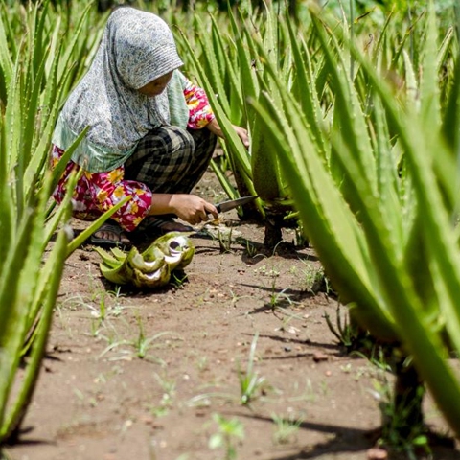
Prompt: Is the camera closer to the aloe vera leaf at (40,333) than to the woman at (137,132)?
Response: Yes

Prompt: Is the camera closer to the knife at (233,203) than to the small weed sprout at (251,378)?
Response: No

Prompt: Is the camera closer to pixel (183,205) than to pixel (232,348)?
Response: No

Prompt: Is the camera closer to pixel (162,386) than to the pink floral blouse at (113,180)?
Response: Yes

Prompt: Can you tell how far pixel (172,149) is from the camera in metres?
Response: Around 4.77 m

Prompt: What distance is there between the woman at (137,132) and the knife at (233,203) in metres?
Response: Around 0.45 m

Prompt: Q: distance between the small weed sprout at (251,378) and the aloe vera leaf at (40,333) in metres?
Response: Around 0.64 m

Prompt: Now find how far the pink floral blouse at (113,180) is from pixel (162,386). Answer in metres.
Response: Around 1.35 m

